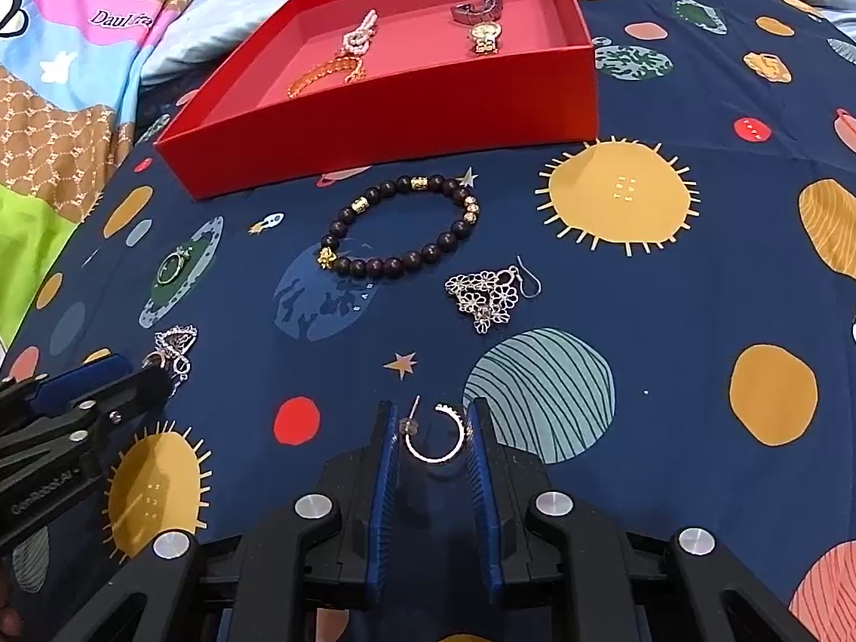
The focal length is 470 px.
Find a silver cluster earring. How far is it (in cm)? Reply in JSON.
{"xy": [487, 296], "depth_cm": 17.3}
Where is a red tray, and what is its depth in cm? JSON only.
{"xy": [428, 96], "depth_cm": 19.3}
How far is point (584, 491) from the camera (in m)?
0.125
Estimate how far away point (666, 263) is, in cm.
15.9
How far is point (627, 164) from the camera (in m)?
0.190
